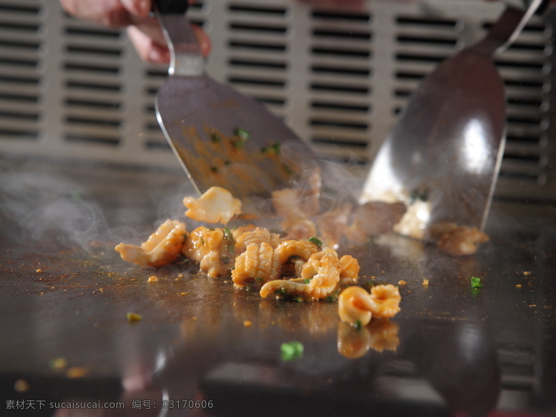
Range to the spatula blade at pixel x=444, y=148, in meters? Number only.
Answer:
0.442
